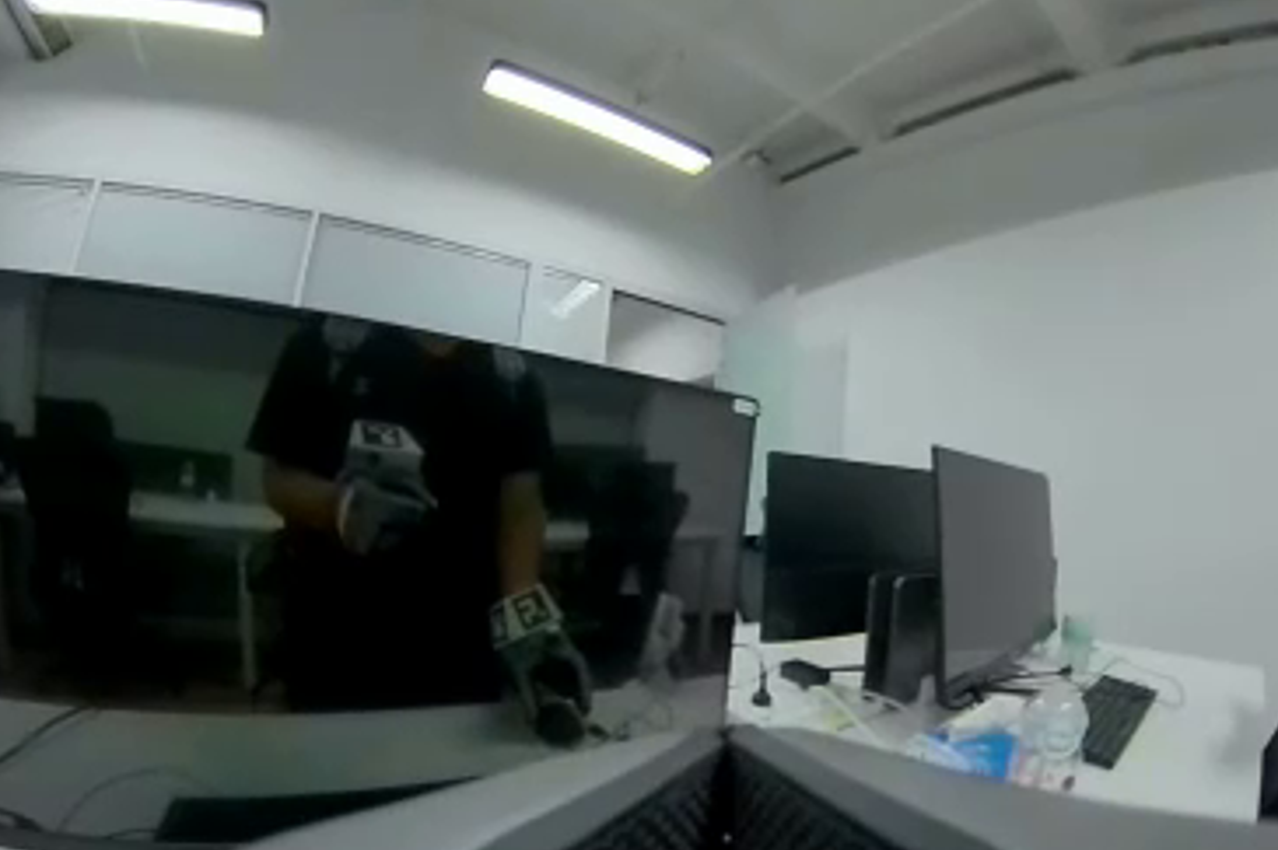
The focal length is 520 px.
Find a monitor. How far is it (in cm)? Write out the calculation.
Position in the image: (842, 522)
Endpoints: (846, 634), (852, 462)
Span in pixels = √((852 − 846)² + (634 − 462)²) = 172 px
Actual span ≈ 35.1 cm
Depth = focal length × actual span / span in pixels = 520 × 35.1 / 172 = 106.1 cm
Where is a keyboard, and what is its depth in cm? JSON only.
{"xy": [1111, 704], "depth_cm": 79.5}
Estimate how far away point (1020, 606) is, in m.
0.906
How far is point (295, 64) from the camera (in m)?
1.847
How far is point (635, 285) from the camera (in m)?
3.094
